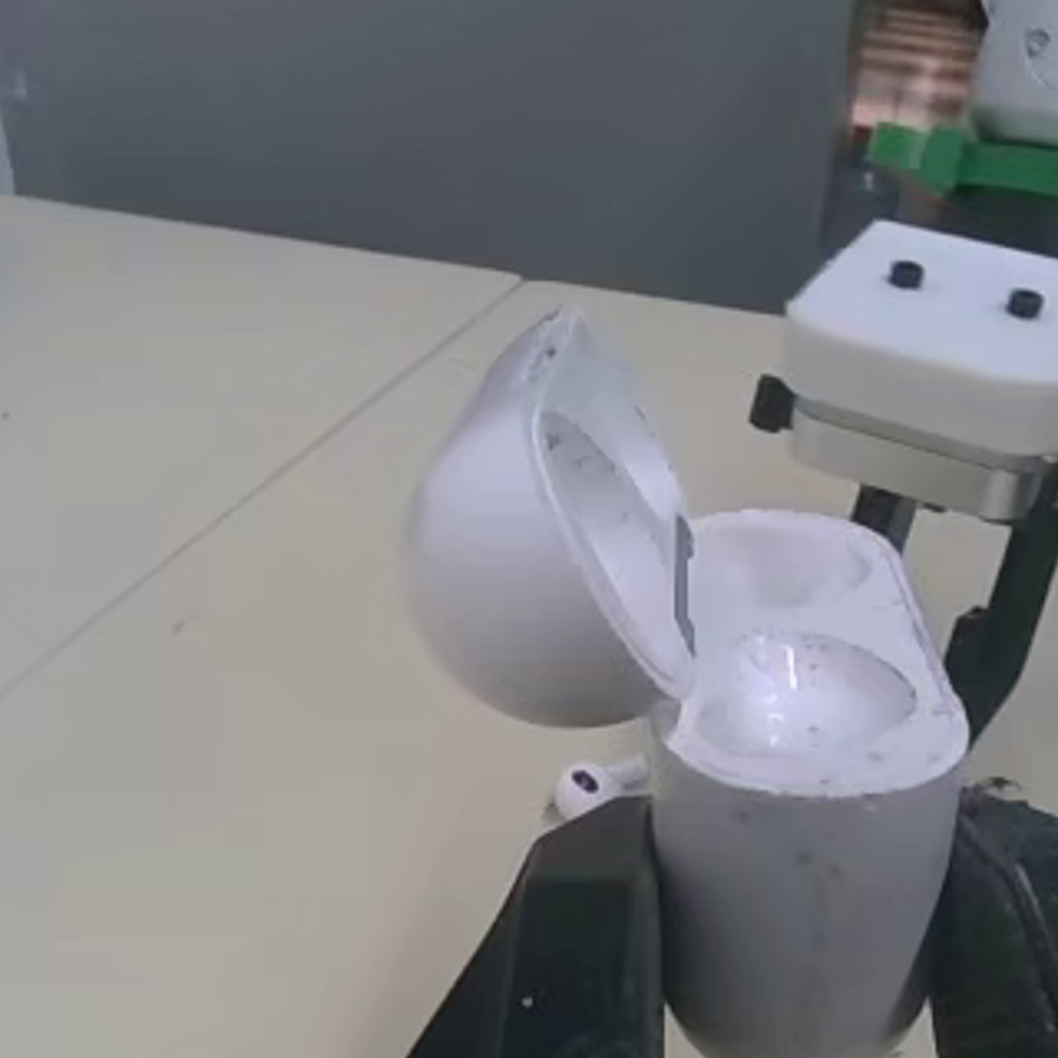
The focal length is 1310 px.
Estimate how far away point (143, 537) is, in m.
0.389
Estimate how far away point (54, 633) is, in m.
0.341
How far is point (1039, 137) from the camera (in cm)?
24.1
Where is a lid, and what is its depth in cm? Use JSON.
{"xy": [550, 543], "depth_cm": 7.8}
